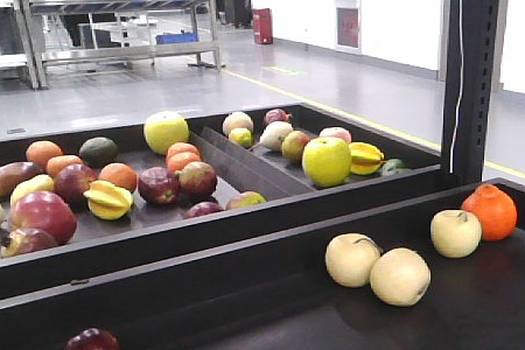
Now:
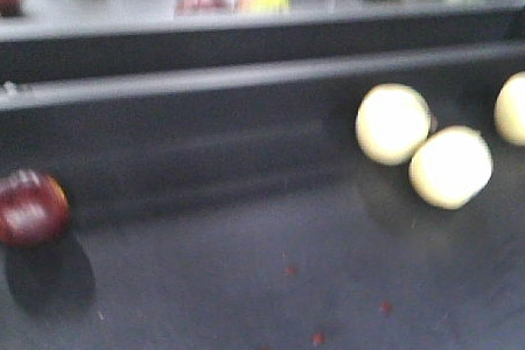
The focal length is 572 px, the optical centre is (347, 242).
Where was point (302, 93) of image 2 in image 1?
[282, 251]
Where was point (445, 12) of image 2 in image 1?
[379, 182]
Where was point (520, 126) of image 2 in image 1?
[451, 244]
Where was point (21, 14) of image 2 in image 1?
[72, 242]
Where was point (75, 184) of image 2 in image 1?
[122, 342]
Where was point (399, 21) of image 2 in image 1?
[348, 195]
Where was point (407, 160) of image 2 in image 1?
[370, 283]
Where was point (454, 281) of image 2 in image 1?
out of view
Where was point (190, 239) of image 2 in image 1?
out of view
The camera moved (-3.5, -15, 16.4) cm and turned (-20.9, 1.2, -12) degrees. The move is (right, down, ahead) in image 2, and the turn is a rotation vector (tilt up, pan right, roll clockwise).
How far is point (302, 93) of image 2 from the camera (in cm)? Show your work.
In image 1: (282, 251)
Lens distortion: small
Corrected for the turn = (282, 251) rotated by (20.9, -1.2, 12) degrees = (287, 19)
Parallax in y = 19 - 93 = -74 px
Pixels from centre = 19 - 242 = -223 px
Depth = (focal length * move down - pixels from centre * move ahead) / parallax = (572 * (-15) - (-223) * 16.4) / (-74) = (-8580 - (-3657.2)) / (-74) = -4922.8 / (-74) = 66.5 cm
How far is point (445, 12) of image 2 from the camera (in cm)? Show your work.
In image 1: (379, 182)
Lens distortion: small
Corrected for the turn = (379, 182) rotated by (20.9, -1.2, 12) degrees = (407, -38)
Parallax in y = -38 - 12 = -50 px
Pixels from centre = -38 - 242 = -280 px
Depth = (focal length * move down - pixels from centre * move ahead) / parallax = (572 * (-15) - (-280) * 16.4) / (-50) = (-8580 - (-4592)) / (-50) = -3988 / (-50) = 79.8 cm
